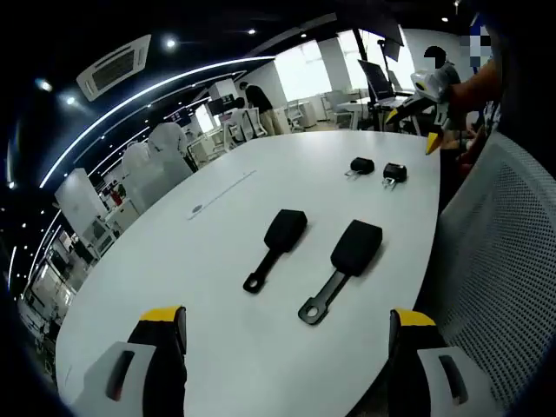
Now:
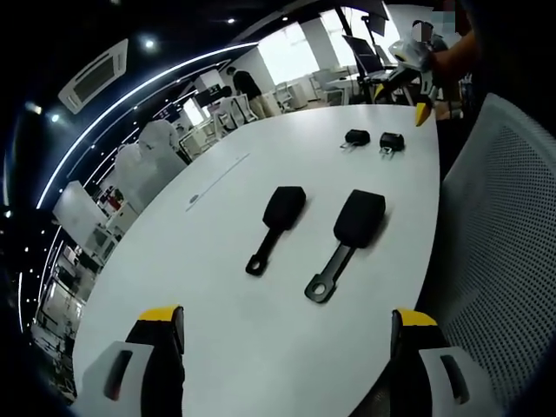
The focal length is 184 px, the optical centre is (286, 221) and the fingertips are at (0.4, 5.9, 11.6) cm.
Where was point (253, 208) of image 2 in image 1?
[255, 226]
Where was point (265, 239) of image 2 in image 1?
[264, 259]
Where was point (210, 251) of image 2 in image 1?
[209, 264]
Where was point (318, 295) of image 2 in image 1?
[310, 317]
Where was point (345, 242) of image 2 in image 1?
[340, 269]
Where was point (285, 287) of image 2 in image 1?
[280, 307]
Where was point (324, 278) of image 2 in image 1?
[317, 301]
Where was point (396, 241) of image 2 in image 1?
[389, 270]
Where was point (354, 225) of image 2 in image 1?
[351, 253]
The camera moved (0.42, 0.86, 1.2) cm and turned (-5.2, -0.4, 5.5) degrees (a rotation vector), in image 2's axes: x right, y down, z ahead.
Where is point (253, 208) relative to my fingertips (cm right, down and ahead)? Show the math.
Match in image 1: (255, 226)
Lens distortion: small
Without the rotation = (255, 226) rotated by (5.2, 0.4, -5.5) degrees = (256, 212)
Parallax in y = 212 - 208 = 4 px, too small to triangulate
Depth: about 36.0 cm
Right of the camera: about -6.7 cm
Down from the camera: about -2.7 cm
From the fingertips = (right, down, depth) - fingertips = (-6.7, -2.7, 36.0) - (0.4, 5.9, 11.6) = (-7.1, -8.6, 24.4) cm
If I closed now, would that point be between the fingertips? no
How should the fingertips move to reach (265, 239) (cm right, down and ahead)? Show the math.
Match in image 1: (264, 259)
Lens distortion: small
Without the rotation = (264, 259) rotated by (5.2, 0.4, -5.5) degrees = (269, 244)
Parallax in y = 244 - 239 = 5 px, too small to triangulate
Depth: about 27.7 cm
Right of the camera = (x - centre x) * depth / focal length = (265 - 286) * 27.7 / 184 = -3.2 cm
Down from the camera = (y - centre y) * depth / focal length = (239 - 221) * 27.7 / 184 = 2.7 cm
From the fingertips = (right, down, depth) - fingertips = (-3.2, 2.7, 27.7) - (0.4, 5.9, 11.6) = (-3.6, -3.2, 16.1) cm
If I closed now, would that point be between the fingertips? no
